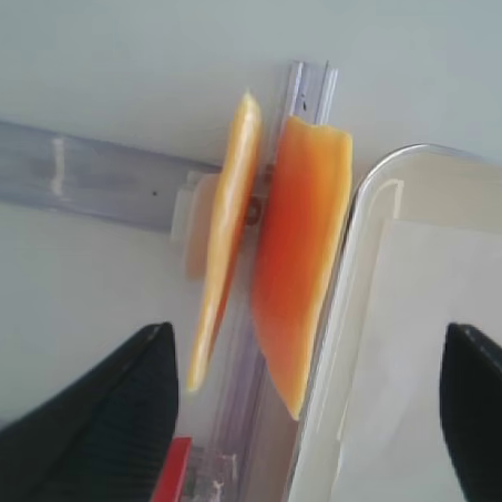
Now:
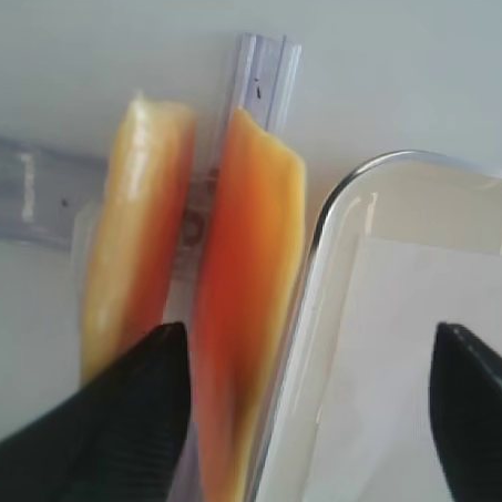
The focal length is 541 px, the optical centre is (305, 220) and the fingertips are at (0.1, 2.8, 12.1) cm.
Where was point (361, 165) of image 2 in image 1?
[384, 157]
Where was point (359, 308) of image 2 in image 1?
[385, 280]
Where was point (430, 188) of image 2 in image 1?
[443, 177]
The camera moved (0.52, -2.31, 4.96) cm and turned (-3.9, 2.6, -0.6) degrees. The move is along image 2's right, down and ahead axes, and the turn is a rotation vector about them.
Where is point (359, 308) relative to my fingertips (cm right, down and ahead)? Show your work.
Match in image 1: (385, 280)
Lens distortion: small
With the camera's turn undone = (385, 280) rotated by (3.9, -2.6, 0.6) degrees = (359, 243)
Shift in y = 243 - 308 = -65 px
Pixels from centre = 243 - 220 = 23 px
Depth = (focal length · move down - pixels from centre · move ahead) / shift = (541 · (-2.31) - 23 · 4.96) / (-65) = (-1249.71 - 114.08) / (-65) = -1363.79 / (-65) = 21.0 cm
Right of the camera = (x - centre x) · depth / focal length = (359 - 305) · 21.0 / 541 = 2.1 cm
Down from the camera = (y - centre y) · depth / focal length = (308 - 220) · 21.0 / 541 = 3.4 cm
From the fingertips = (right, down, depth) - fingertips = (2.1, 3.4, 21.0) - (0.1, 2.8, 12.1) = (2.0, 0.6, 8.9) cm
Would closing now pinch that exact spot? no
